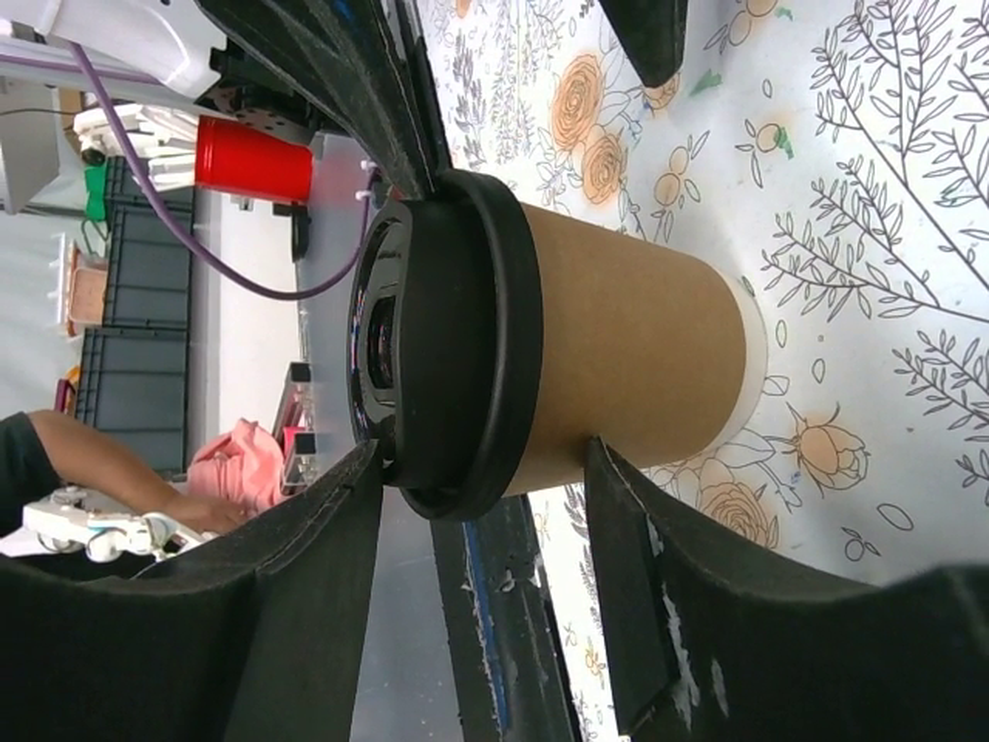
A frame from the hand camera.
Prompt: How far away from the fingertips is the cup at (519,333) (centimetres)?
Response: 3.9 cm away.

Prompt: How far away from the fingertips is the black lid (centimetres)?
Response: 3.6 cm away.

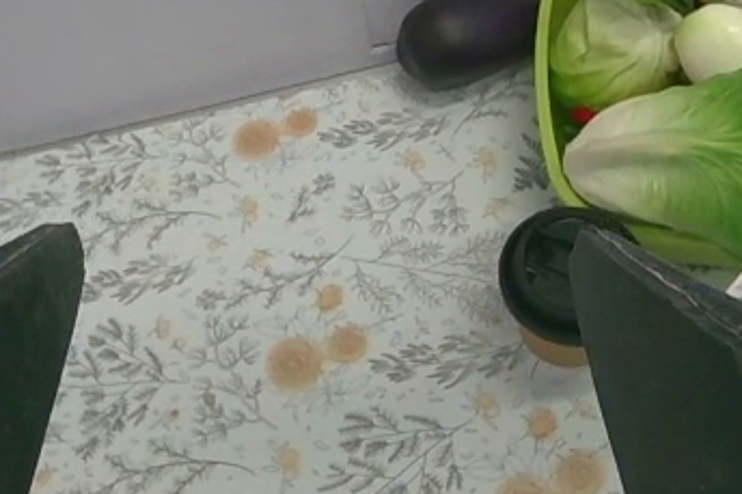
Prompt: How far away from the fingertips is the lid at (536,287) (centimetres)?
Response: 37.5 cm away.

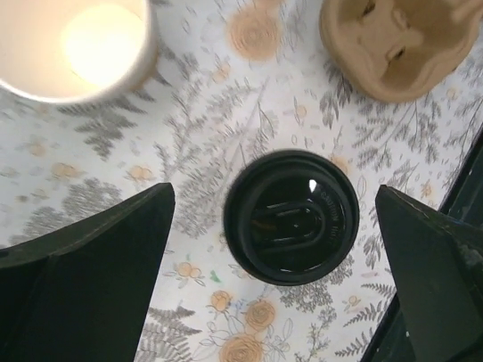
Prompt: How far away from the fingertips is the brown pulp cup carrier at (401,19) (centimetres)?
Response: 22.0 cm away.

